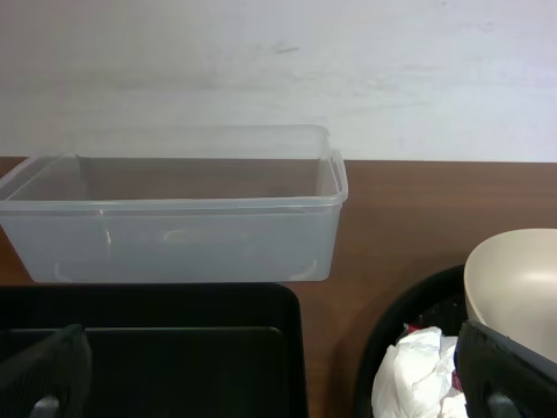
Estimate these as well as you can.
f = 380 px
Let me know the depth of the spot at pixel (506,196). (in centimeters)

It's 50.6 centimeters away.

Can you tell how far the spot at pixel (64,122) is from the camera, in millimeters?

Close to 609 millimeters.

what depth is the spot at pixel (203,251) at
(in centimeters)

Close to 33.2 centimeters.

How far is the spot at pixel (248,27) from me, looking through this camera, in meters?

The camera is 0.520 meters from the spot at pixel (248,27).

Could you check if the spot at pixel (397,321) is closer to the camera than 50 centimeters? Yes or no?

Yes.

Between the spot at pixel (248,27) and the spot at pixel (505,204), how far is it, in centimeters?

I get 41.8 centimeters.

